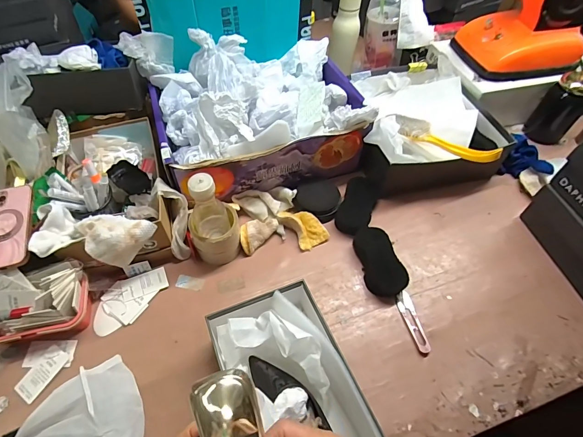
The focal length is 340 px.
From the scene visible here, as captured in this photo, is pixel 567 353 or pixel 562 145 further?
pixel 562 145

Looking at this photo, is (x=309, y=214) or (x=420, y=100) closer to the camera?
(x=309, y=214)

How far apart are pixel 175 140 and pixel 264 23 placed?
0.31 meters

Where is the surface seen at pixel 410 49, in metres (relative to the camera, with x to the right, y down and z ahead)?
(0.278, -0.404, 0.858)

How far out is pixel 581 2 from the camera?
719 mm

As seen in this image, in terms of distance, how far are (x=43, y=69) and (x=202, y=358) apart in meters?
0.67

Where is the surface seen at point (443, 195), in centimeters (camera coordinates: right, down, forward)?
(30.9, -4.7, 74.8)

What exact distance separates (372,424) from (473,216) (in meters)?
0.46

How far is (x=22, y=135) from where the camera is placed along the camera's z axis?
563mm

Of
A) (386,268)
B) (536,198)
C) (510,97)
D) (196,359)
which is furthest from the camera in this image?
(510,97)

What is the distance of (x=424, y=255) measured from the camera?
2.149 ft

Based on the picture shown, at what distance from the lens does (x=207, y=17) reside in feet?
2.19

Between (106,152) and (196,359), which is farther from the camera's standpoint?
(106,152)

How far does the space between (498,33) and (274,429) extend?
867 millimetres

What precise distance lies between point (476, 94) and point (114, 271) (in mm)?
808

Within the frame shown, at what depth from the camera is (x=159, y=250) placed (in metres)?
0.60

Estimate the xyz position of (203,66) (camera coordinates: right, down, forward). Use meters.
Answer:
(-0.185, -0.314, 0.692)

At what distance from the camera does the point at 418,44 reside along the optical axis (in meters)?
0.83

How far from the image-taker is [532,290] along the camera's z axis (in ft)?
2.06

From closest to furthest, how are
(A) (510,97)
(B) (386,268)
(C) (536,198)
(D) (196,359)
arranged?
(D) (196,359)
(B) (386,268)
(C) (536,198)
(A) (510,97)

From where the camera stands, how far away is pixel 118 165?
668mm

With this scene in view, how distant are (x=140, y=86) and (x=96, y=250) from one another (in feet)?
1.28

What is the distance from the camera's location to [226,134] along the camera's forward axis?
0.62m
